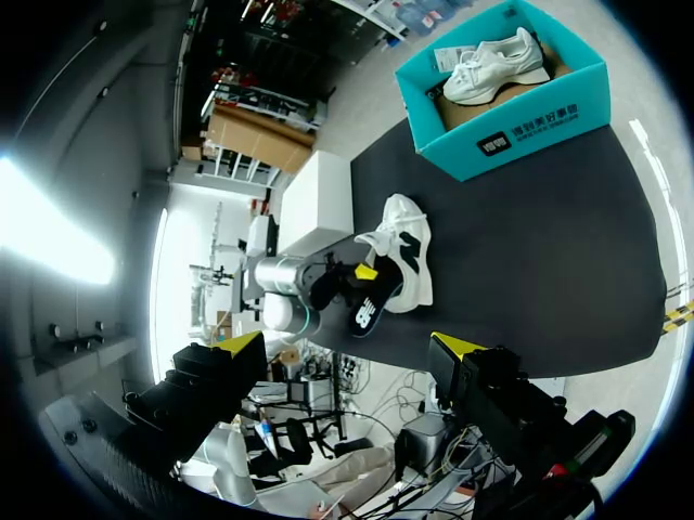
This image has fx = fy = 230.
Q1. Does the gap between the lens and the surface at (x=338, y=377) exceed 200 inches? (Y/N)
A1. N

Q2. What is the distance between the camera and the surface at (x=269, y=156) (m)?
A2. around 3.435 meters

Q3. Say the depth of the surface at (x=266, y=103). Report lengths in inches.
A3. around 109.3 inches

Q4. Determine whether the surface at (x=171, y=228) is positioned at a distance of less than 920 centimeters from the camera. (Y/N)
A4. Y

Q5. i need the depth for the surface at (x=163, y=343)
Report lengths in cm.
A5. around 316.5 centimeters

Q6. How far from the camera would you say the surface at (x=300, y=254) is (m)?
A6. around 0.998 meters

